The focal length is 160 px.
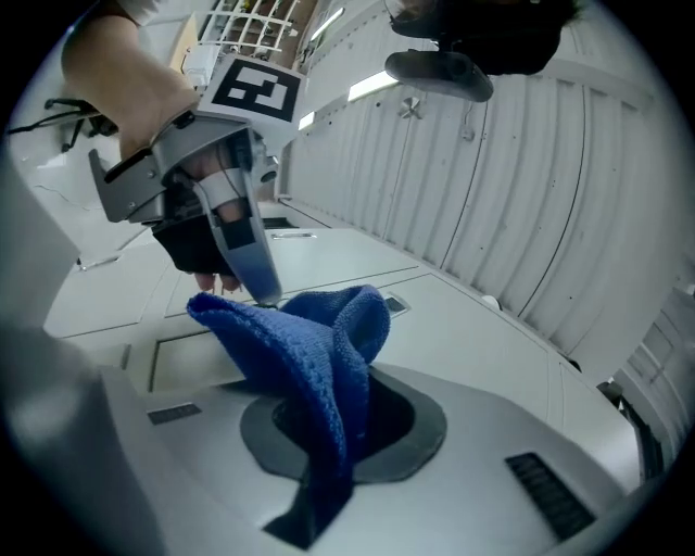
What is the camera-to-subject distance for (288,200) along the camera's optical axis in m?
4.012

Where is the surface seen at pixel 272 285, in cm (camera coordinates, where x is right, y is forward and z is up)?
(-5.9, 12.0, -0.5)

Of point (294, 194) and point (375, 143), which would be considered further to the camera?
point (294, 194)

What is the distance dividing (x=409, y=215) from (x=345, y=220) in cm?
109.6

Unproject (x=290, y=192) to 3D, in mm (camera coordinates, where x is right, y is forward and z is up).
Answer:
(-1599, 4103, 2362)

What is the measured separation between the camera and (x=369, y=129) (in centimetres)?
162.1

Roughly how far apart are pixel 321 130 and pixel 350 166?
1.291m

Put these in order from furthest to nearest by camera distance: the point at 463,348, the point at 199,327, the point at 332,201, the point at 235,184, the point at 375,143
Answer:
the point at 332,201, the point at 375,143, the point at 463,348, the point at 199,327, the point at 235,184

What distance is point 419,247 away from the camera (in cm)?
147.0

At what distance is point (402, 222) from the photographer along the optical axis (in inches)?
62.61

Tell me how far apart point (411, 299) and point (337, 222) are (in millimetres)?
2352

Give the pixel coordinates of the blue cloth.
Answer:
(310, 349)

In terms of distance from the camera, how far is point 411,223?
4.949 feet

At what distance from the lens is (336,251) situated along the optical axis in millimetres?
331

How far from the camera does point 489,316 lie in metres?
0.217

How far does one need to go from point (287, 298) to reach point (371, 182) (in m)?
2.050

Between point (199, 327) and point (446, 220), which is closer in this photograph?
point (199, 327)

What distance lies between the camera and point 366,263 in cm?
30.5
